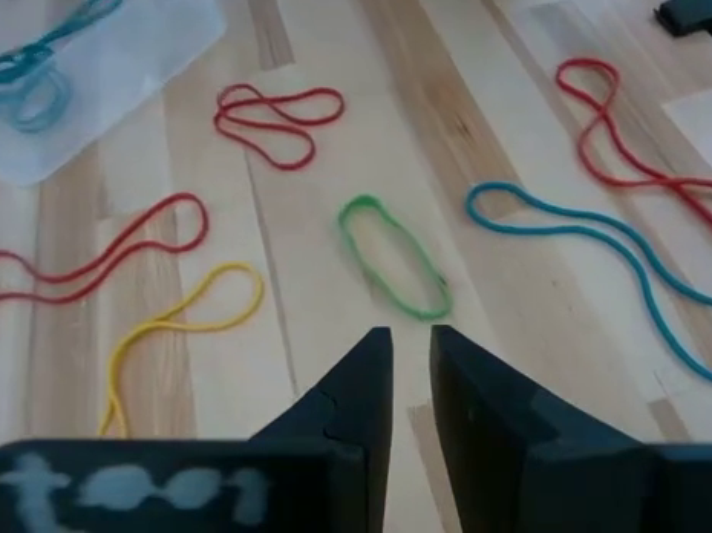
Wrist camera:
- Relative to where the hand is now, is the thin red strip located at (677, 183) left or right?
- Right.
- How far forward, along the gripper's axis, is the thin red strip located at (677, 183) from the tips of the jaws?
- 13.9 centimetres.
